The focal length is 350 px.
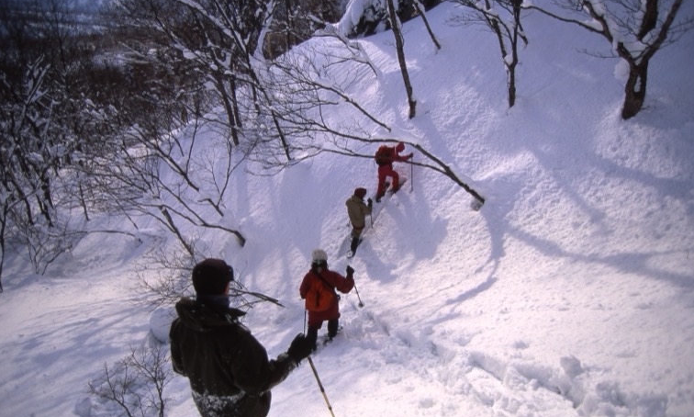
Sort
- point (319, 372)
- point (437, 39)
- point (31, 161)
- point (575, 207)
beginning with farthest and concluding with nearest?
point (31, 161) > point (437, 39) > point (575, 207) > point (319, 372)

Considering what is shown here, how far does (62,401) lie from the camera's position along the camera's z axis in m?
7.35

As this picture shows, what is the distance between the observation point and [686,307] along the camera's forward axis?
359 centimetres

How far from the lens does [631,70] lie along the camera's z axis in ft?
19.1

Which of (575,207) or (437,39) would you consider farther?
(437,39)

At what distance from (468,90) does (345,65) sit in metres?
6.43

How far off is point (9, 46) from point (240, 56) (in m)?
15.2

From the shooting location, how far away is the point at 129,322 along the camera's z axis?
10584mm

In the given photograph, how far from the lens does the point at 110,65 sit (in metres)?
25.2

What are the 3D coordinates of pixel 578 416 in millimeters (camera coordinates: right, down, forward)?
(1934, 1732, 2911)

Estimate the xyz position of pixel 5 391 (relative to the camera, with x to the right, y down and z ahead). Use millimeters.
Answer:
(-8137, 4361, 8514)

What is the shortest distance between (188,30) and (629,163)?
16.4 meters

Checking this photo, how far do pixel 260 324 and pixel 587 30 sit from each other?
10.6 meters

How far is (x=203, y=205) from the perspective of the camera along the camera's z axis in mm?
15032

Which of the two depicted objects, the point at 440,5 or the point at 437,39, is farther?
the point at 440,5

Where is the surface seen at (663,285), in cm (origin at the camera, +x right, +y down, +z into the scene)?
(375, 91, 412)

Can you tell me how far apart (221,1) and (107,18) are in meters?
12.1

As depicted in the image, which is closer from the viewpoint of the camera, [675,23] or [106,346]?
[675,23]

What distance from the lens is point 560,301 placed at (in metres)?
4.56

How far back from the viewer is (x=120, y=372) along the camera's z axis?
7.55m

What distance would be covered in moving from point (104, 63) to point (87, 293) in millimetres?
18987

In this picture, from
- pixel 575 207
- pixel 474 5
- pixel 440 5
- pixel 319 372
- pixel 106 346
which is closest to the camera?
pixel 319 372

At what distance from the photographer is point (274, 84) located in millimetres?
8721
